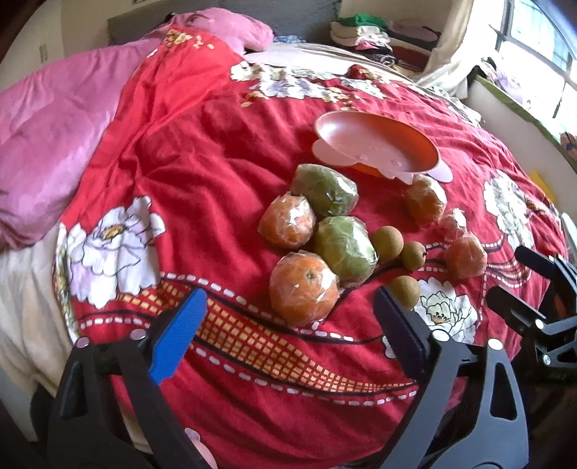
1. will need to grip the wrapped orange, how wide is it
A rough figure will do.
approximately 0.04 m
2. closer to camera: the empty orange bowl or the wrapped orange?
the wrapped orange
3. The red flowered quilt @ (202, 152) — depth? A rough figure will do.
approximately 0.23 m
